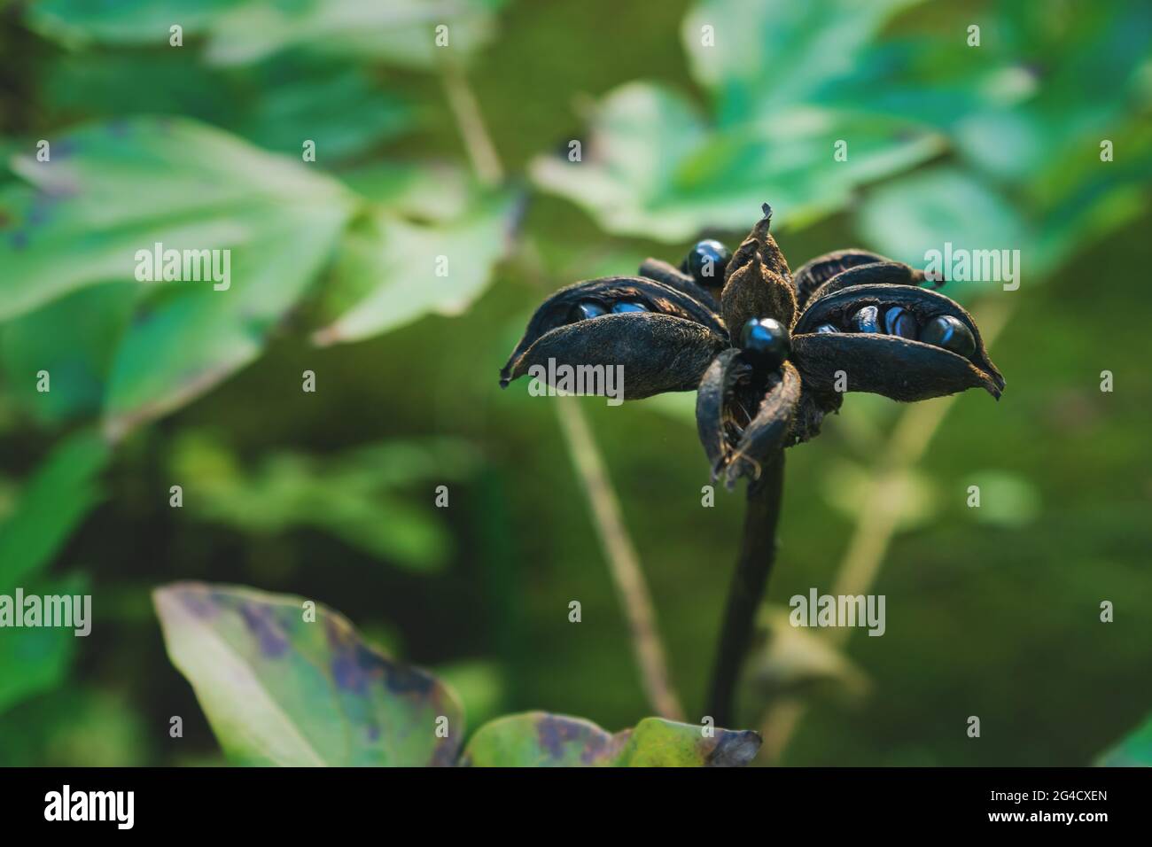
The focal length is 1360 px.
Is the spot at (942, 616) nearer to the camera than the dried brown stem at (747, 586), or the other way round? -> The dried brown stem at (747, 586).
Is the green leaf at (721, 163) nearer to the camera than the leaf with purple spots at (302, 683), or the other way round? -> The leaf with purple spots.
Is the thin green stem at (580, 449) nearer to the camera than the dried seed pod at (622, 334), or the other way round? -> The dried seed pod.
Is the spot at (630, 338) nearer to the camera than the spot at (222, 713), or the other way round? -> The spot at (630, 338).
Is the star-shaped seed pod at (763, 339) nearer to the camera than the spot at (1002, 535), or the other way round? -> The star-shaped seed pod at (763, 339).
Work out how far the star-shaped seed pod at (763, 339) is from the thin green stem at (580, 449). No need to be exact. -> ~15 cm.
